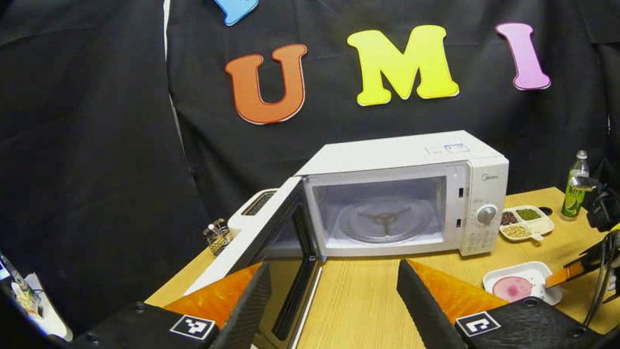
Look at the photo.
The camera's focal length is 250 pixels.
Pixel (x=431, y=92) is farther from the camera than pixel (x=381, y=239) by 0.16m.
Between pixel (x=419, y=144) and pixel (x=187, y=244), the greater distance from the camera belongs to pixel (x=187, y=244).
The segment joining pixel (x=441, y=40) and pixel (x=419, y=144) has a length of 0.47m.
In camera coordinates, pixel (x=346, y=198) has a depth of 0.67m.
The z-distance from the camera to pixel (x=533, y=205) is 0.51m.
Pixel (x=441, y=40) lies at roughly 0.63m from the camera.
